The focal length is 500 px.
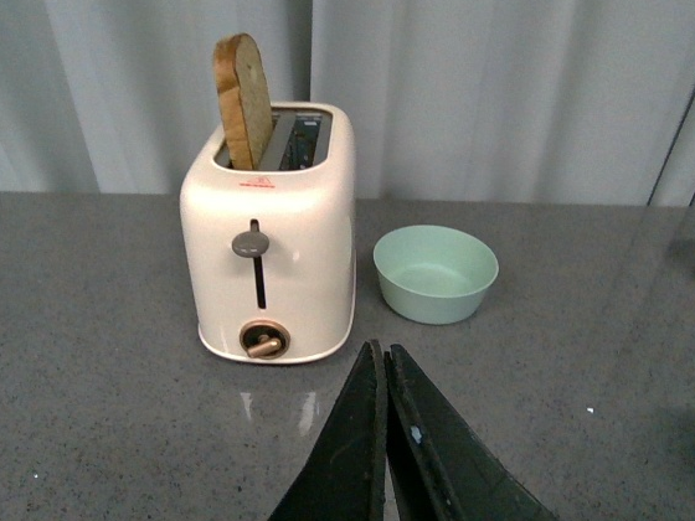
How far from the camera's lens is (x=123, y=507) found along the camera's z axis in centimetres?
31.1

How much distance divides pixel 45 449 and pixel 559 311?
18.04 inches

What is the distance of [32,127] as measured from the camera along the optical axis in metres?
0.641

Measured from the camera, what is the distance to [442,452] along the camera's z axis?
69 millimetres

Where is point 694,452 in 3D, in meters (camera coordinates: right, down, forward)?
(0.249, 0.138, 0.360)

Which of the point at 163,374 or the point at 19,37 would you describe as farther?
the point at 19,37

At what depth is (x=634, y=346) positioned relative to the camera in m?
0.455

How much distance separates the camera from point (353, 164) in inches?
15.65

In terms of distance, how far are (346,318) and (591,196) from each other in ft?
1.497

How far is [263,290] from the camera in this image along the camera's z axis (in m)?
0.357

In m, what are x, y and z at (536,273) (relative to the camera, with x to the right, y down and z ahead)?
(0.209, 0.014, 0.552)

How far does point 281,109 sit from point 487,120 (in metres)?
0.280

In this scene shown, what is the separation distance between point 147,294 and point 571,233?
508 mm

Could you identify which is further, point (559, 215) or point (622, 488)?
point (559, 215)

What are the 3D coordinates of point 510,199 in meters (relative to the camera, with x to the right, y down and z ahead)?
(0.229, -0.086, 0.701)

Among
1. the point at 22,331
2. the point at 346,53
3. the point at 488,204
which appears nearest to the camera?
the point at 22,331

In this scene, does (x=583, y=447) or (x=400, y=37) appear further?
(x=400, y=37)

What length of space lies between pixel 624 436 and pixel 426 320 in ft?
0.579

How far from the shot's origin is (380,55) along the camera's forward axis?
22.78 inches

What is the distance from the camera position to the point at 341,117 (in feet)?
1.526

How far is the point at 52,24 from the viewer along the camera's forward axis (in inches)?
21.62

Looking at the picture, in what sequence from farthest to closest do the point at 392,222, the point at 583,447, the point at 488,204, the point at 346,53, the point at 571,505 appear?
the point at 488,204, the point at 392,222, the point at 346,53, the point at 583,447, the point at 571,505

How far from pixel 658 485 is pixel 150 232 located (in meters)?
0.555
